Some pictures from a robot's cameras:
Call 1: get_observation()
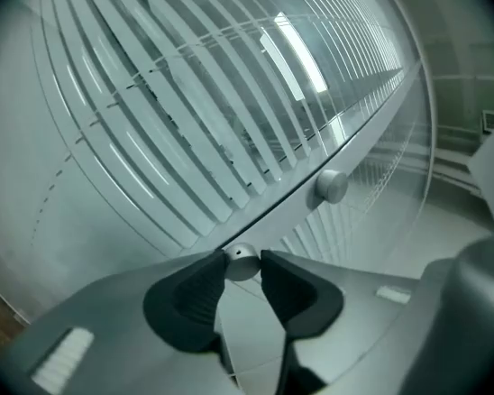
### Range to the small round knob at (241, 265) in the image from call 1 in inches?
4.6

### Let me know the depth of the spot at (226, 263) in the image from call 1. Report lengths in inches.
4.6

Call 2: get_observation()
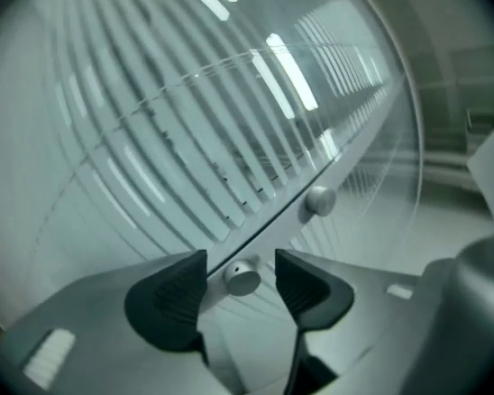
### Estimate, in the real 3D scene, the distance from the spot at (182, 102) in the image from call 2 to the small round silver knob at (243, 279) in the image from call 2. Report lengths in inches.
6.4

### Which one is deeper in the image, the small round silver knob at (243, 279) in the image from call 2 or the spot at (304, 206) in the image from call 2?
spot at (304, 206) in the image from call 2

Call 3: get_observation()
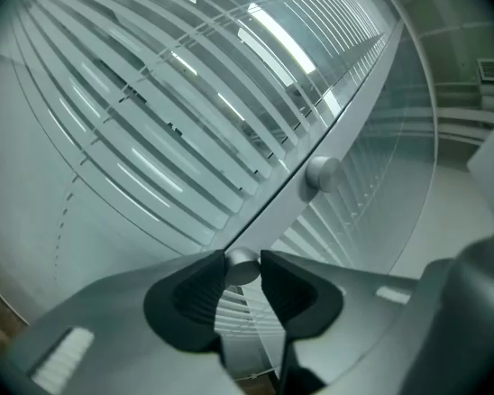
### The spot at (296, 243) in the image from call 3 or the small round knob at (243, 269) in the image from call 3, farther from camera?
spot at (296, 243) in the image from call 3

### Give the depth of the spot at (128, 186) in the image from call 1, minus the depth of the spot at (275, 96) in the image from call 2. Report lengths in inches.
-1.4

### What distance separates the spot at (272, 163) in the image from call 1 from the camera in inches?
5.3

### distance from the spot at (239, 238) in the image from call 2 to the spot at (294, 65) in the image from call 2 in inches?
8.8

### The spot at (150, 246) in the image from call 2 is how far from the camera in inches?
4.4

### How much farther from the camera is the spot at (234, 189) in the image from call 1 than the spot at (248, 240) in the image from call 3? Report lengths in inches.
0.8

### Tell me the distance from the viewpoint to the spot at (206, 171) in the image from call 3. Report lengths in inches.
4.6

